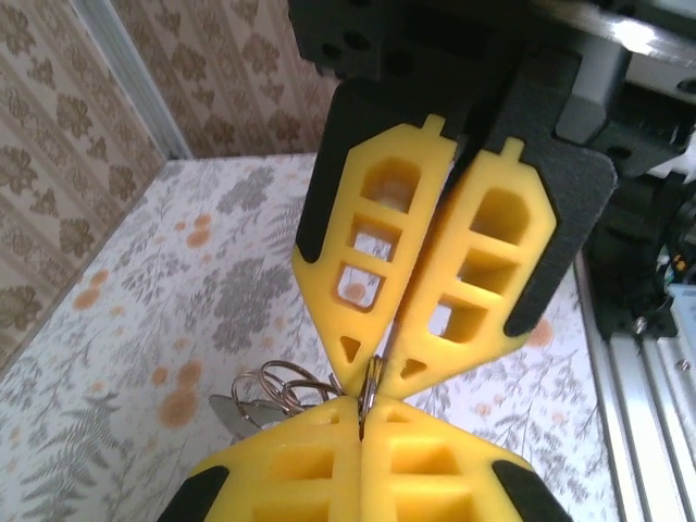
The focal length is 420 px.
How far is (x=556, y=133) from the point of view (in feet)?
0.258

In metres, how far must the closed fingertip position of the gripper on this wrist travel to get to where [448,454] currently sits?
0.028

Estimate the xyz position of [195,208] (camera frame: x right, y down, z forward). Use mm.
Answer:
(-268, -91, 724)

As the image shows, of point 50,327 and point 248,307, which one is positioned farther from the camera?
point 50,327

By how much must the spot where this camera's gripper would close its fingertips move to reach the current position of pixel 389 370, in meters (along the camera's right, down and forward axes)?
(0.007, -0.010, 0.000)

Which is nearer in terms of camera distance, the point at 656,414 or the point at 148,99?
the point at 656,414

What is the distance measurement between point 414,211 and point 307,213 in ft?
0.074

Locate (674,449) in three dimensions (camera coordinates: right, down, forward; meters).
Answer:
(0.277, 0.161, 0.360)

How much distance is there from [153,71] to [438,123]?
0.857 m

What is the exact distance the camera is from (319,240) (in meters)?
0.091

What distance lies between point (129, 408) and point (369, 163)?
51.1 centimetres

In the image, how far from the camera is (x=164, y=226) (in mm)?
703

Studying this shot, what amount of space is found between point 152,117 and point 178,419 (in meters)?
0.619

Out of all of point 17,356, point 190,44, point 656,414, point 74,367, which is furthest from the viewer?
point 190,44

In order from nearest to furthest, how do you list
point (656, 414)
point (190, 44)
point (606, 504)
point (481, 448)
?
point (481, 448), point (606, 504), point (656, 414), point (190, 44)

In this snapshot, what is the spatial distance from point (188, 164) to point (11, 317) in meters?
0.389

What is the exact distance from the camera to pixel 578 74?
3.05 inches

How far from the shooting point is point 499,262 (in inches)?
3.43

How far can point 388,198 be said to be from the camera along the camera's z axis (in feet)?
0.325

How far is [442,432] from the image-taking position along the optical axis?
0.073 meters

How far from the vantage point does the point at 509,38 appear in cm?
8.0

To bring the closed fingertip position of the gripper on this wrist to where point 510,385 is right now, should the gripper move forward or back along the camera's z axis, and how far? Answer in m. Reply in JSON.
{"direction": "forward", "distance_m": 0.328}

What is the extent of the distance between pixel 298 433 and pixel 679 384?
45.8 centimetres

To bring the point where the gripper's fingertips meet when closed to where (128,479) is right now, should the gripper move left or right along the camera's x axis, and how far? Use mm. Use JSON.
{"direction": "left", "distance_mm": 229}

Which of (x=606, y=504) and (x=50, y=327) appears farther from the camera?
(x=50, y=327)

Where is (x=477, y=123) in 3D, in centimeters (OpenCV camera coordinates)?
(2.6, -2.8, 8.7)

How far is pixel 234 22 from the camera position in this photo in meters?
0.679
